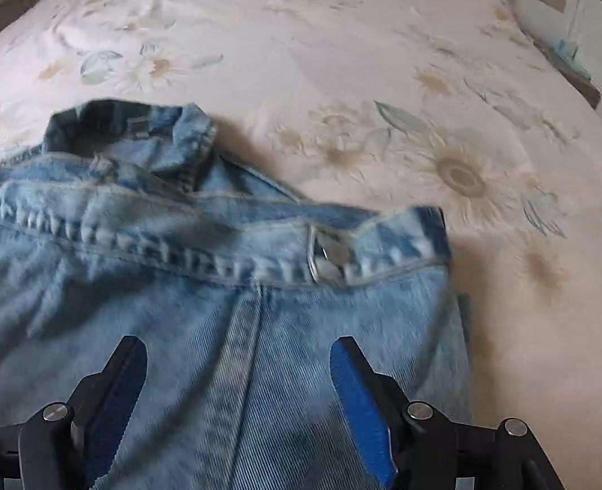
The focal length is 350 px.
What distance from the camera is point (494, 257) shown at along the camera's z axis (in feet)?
0.77

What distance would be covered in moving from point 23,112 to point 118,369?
0.43 meters

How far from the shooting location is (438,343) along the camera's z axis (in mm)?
167

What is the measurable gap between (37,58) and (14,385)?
1.946 ft

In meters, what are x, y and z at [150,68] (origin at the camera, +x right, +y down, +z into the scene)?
(-0.181, -0.225, 0.369)

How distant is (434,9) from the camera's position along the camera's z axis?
696mm

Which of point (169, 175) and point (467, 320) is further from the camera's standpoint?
point (169, 175)

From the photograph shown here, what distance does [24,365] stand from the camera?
135 millimetres

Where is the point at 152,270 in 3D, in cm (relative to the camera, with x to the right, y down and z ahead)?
(-8.4, 1.4, 18.4)

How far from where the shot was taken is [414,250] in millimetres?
188

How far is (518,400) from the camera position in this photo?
0.17 metres

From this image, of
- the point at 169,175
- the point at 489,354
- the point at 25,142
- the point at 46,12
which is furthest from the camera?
the point at 46,12

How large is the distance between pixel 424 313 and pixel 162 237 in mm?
153

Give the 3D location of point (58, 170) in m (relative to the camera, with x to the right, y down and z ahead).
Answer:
(-0.183, -0.059, 0.217)

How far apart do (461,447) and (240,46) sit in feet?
1.59

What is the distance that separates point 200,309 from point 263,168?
5.04 inches

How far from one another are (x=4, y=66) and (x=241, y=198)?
2.057ft

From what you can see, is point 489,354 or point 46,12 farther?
point 46,12

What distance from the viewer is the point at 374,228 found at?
21.1cm

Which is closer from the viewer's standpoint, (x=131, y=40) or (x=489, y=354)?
(x=489, y=354)

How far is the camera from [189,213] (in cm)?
21.3

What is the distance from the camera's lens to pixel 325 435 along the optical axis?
0.14 metres

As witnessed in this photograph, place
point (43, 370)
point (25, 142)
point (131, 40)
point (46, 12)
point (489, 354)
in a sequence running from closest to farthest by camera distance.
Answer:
point (43, 370)
point (489, 354)
point (25, 142)
point (131, 40)
point (46, 12)
